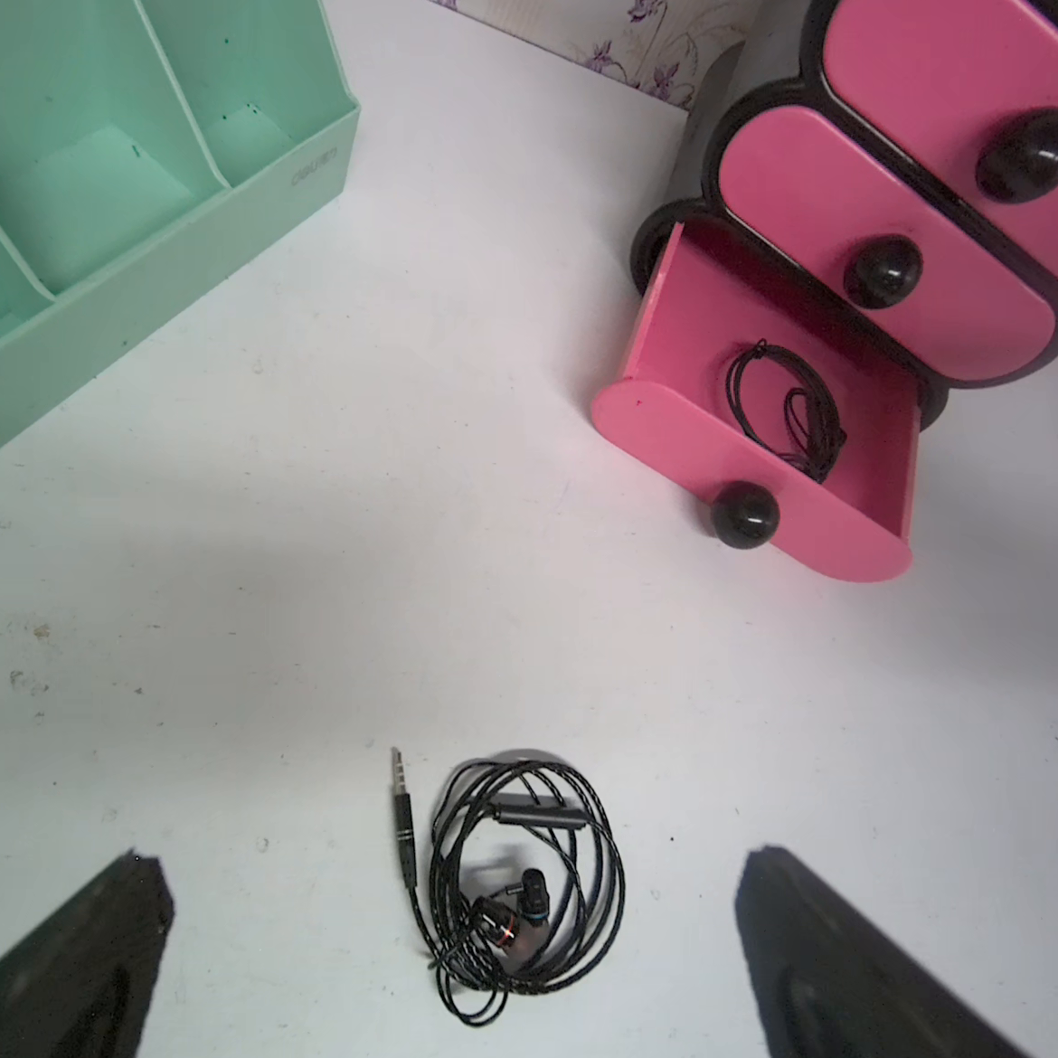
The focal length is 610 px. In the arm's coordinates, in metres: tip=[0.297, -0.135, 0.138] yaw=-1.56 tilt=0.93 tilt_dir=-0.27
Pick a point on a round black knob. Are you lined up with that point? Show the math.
Round black knob: pixel (1031, 155)
Where the gripper would land if it went straight down: (321, 847)
Gap right in the image ≈ 0.211 m
Gap up in the image ≈ 0.216 m
Image right, in the arm's axes = (cos(yaw), sin(yaw)) = (cos(-1.56), sin(-1.56)) = (0.011, -1.000)
Image up, in the arm's axes = (-sin(yaw), cos(yaw)) = (1.000, 0.011)
Move = gap right × image right + gap up × image up = 0.211 × (0.011, -1.000) + 0.216 × (1.000, 0.011) = (0.218, -0.209) m
New position = tip + move = (0.297, -0.135) + (0.218, -0.209) = (0.515, -0.344) m
Length of the move = √(0.218² + (-0.209)²) = 0.302 m
Lined up (within 0.02 m)? 0.302 ≥ 0.02, so no
